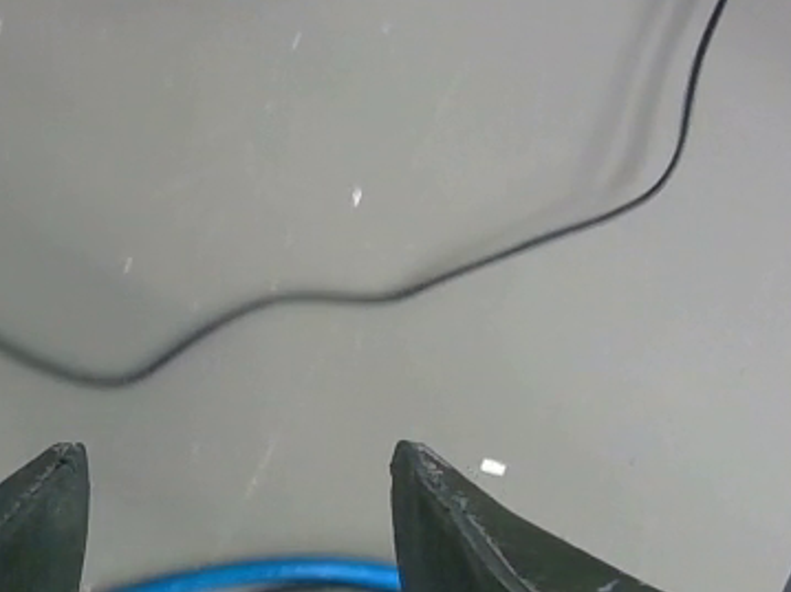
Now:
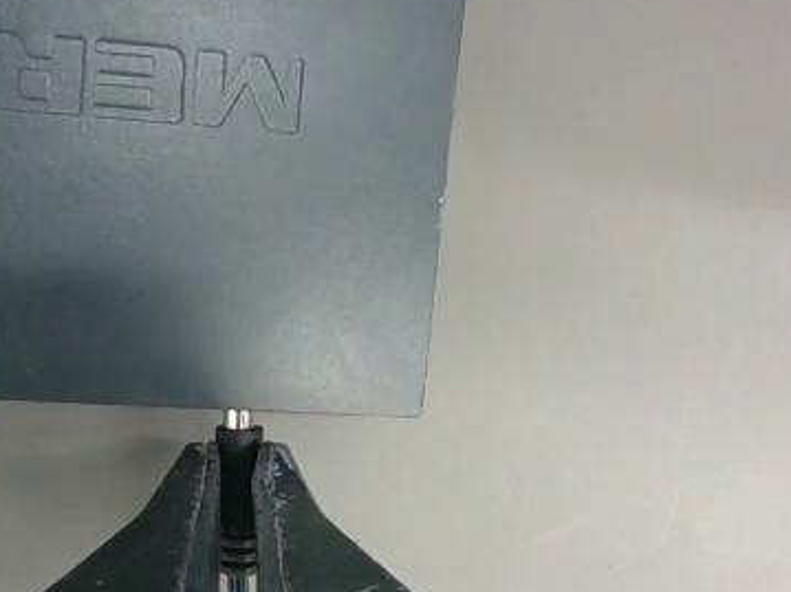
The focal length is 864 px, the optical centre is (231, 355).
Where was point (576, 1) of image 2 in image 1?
out of view
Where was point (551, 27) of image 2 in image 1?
out of view
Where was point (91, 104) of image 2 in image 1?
out of view
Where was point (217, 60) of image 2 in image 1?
out of view
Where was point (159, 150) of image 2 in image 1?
out of view
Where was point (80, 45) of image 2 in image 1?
out of view
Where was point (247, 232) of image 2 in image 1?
out of view
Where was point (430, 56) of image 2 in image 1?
out of view
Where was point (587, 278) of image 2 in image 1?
out of view
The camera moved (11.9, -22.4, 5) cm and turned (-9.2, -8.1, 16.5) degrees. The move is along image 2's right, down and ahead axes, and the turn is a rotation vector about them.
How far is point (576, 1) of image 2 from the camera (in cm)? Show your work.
Match in image 1: out of view, so can't triangulate
Depth ≈ 15.5 cm
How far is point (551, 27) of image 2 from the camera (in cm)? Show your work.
Match in image 1: out of view, so can't triangulate
Depth ≈ 15.5 cm
